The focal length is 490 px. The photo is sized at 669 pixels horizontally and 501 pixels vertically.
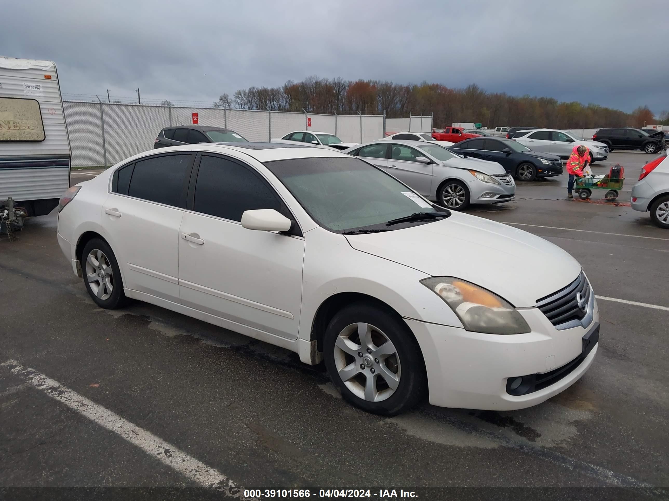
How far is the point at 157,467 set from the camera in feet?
8.66

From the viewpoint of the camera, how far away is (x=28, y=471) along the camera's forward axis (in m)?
2.62

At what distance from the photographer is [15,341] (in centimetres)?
423

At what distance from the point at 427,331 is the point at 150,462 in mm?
1680

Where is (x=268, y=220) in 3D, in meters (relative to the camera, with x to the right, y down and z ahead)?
(-0.44, -0.20, 3.26)

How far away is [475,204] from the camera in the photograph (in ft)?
41.2

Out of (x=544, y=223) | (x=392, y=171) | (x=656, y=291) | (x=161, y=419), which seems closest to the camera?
(x=161, y=419)

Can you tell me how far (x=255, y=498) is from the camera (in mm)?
2430

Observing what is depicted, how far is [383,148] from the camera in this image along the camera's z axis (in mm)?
12594

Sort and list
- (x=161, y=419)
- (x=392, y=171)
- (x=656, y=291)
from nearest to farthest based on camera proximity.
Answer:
(x=161, y=419), (x=656, y=291), (x=392, y=171)

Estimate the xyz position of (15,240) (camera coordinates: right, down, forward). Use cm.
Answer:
(-531, -16, 822)

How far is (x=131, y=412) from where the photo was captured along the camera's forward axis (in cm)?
317

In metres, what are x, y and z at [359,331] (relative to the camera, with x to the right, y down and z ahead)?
(0.16, 0.50, 3.04)

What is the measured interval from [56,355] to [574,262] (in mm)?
4078

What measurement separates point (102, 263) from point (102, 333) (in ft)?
2.54

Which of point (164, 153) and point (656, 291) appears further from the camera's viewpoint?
point (656, 291)

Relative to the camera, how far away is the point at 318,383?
3.54 m

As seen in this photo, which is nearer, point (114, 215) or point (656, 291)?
point (114, 215)

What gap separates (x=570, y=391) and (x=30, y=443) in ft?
11.4

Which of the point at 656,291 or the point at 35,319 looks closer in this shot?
the point at 35,319

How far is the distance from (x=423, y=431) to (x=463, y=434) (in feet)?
0.79

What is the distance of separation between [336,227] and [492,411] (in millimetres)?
1583

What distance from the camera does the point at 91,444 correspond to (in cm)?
284
